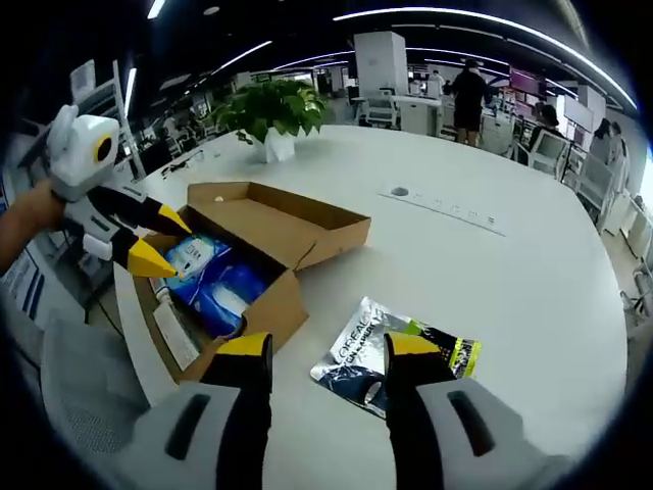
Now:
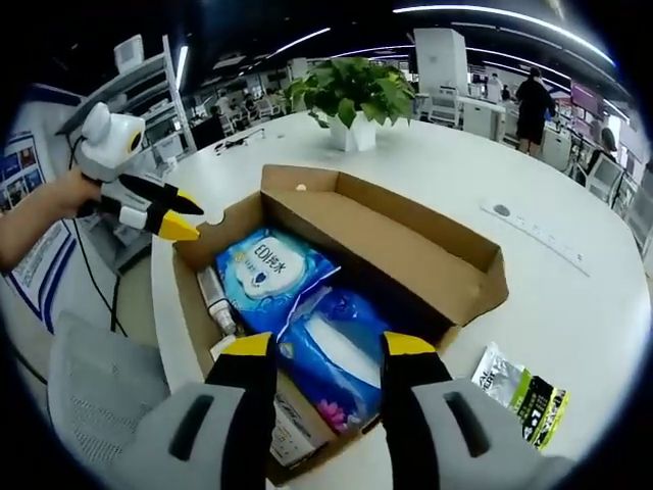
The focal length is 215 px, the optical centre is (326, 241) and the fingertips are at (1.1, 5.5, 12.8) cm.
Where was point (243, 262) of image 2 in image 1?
[178, 259]
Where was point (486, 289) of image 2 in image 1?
[322, 241]
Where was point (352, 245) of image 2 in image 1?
[237, 231]
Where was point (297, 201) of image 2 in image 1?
[212, 209]
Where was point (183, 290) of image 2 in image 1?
[138, 287]
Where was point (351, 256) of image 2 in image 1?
[237, 240]
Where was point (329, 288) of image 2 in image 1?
[230, 266]
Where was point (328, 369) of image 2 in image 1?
[217, 310]
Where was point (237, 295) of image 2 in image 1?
[174, 282]
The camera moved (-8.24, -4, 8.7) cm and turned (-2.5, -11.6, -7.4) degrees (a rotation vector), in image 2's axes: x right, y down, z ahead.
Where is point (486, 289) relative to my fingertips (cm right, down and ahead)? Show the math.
In image 1: (322, 241)
Lens distortion: too large to triangulate
Depth ≈ 14.8 cm
Right of the camera ≈ 14.0 cm
Down from the camera ≈ 4.2 cm
From the fingertips = (right, down, depth) − fingertips = (14.0, 4.2, 14.8) − (1.1, 5.5, 12.8) = (12.9, -1.3, 2.0) cm
Between the fingers? no
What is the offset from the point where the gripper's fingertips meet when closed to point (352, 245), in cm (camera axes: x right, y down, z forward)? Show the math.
In image 1: (237, 231)
Lens distortion: too large to triangulate
Depth ≈ 19.3 cm
Right of the camera = (x − centre x) × depth / focal length = (352 − 326) × 19.3 / 215 = 2.3 cm
Down from the camera = (y − centre y) × depth / focal length = (245 − 241) × 19.3 / 215 = 0.4 cm
From the fingertips = (right, down, depth) − fingertips = (2.3, 0.4, 19.3) − (1.1, 5.5, 12.8) = (1.2, -5.1, 6.5) cm
Between the fingers? no
